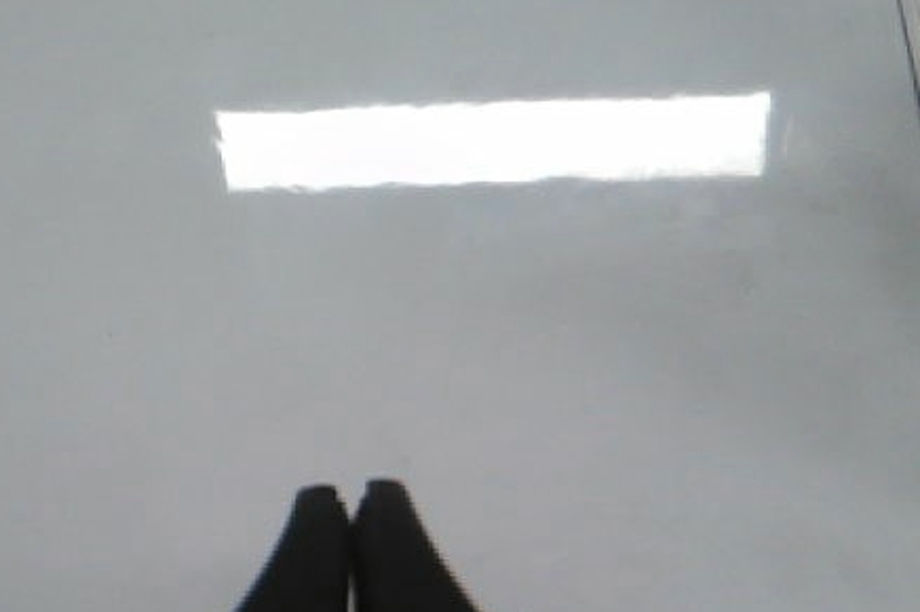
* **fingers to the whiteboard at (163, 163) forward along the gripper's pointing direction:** 21.2 centimetres
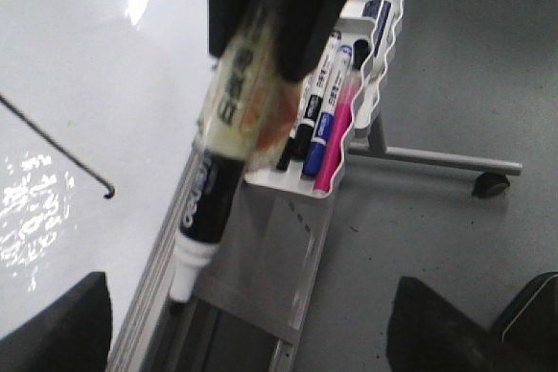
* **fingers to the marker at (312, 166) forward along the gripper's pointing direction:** 30.8 centimetres
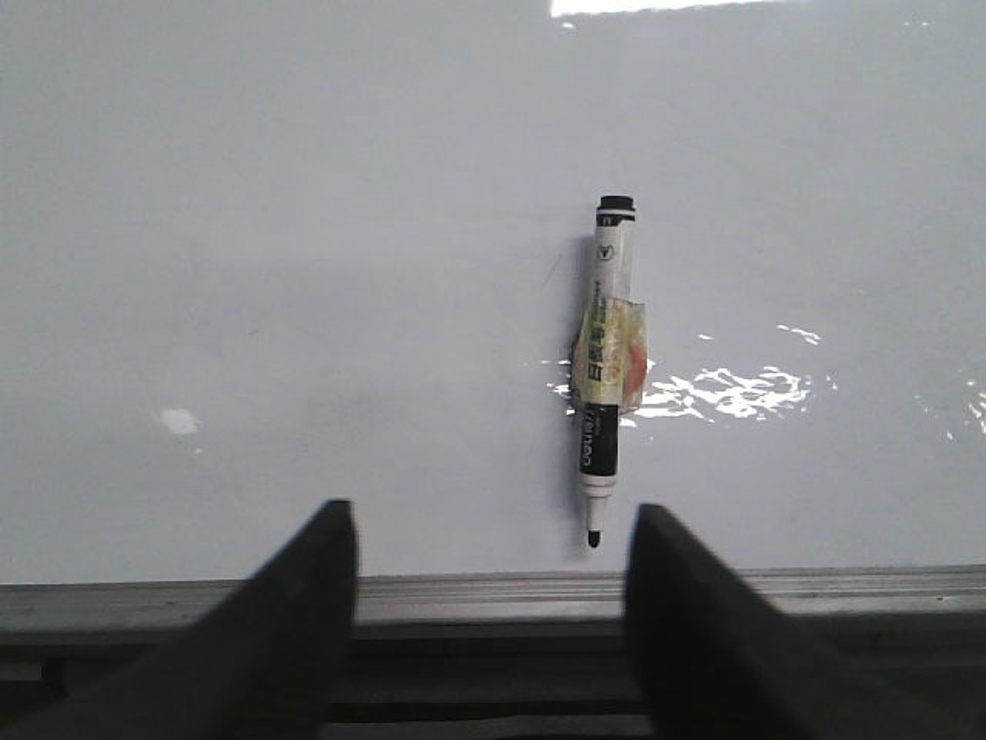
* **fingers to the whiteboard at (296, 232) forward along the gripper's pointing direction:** 21.4 centimetres
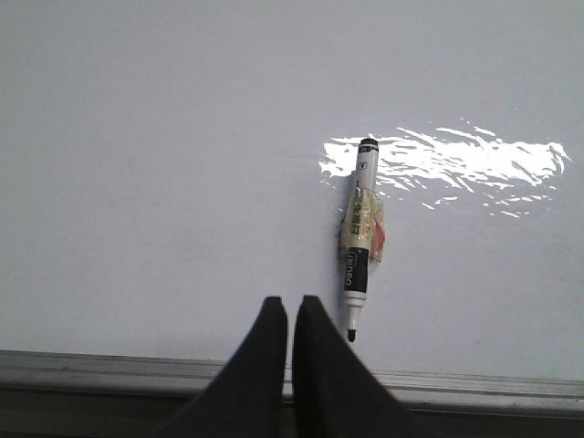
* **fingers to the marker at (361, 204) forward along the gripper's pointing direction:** 18.0 centimetres
